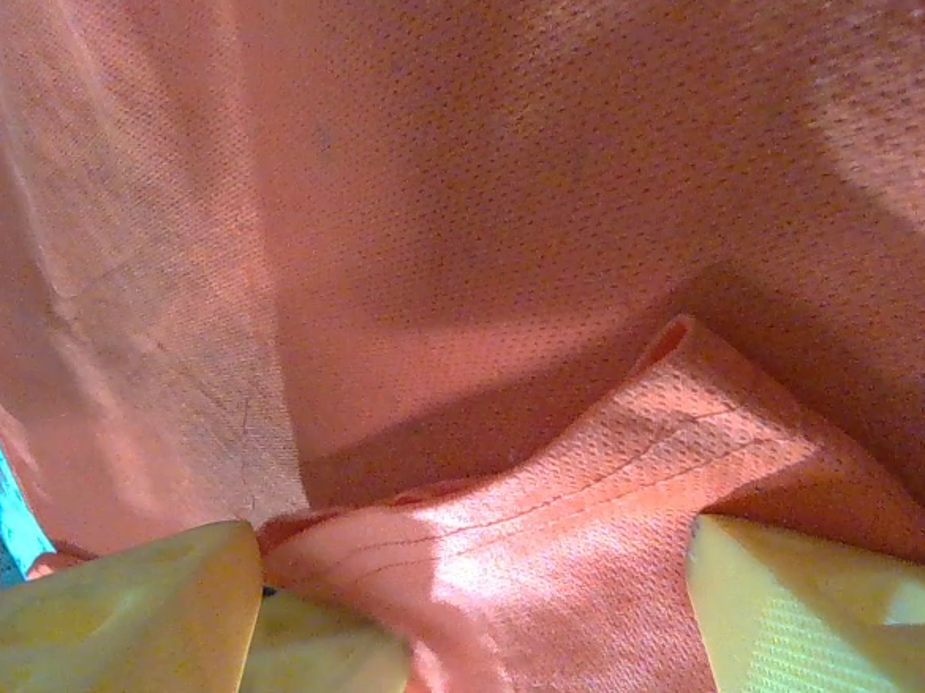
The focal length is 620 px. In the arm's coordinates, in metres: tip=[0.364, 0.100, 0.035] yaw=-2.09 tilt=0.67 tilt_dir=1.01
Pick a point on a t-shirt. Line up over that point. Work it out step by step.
T-shirt: pixel (558, 535)
Going straight down, the gripper lands at: (525, 499)
Error right in the picture ≈ 0.006 m
Error up in the picture ≈ -0.007 m
Picture right, in the arm's axes = (cos(yaw), sin(yaw)) = (cos(-2.09), sin(-2.09)) = (-0.496, -0.868)
Picture up, in the arm's axes = (-sin(yaw), cos(yaw)) = (0.868, -0.496)
Move = error right × picture right + error up × picture up = 0.006 × (-0.496, -0.868) + (-0.007) × (0.868, -0.496) = (-0.009, -0.002) m
New position = tip + move = (0.364, 0.100) + (-0.009, -0.002) = (0.355, 0.098) m
Length of the move = √((-0.009)² + (-0.002)²) = 0.009 m
Already lined up (within 0.02 m)? 0.009 < 0.02, so yes
